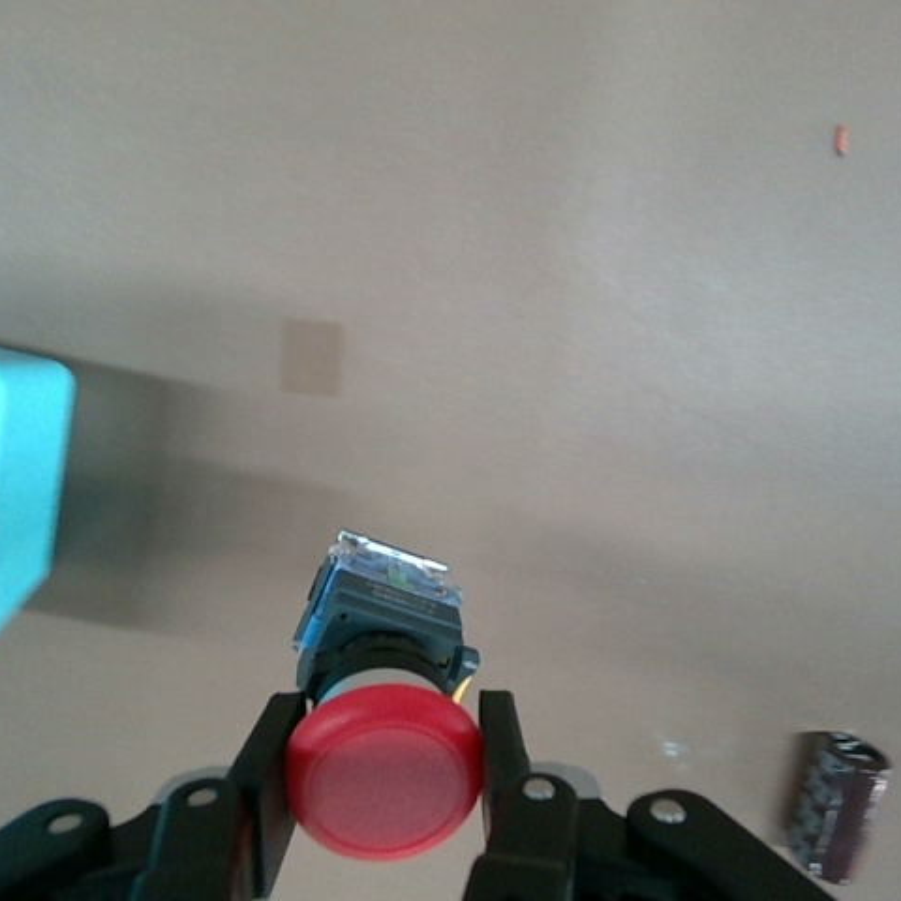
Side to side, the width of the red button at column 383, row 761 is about 3.5 centimetres.
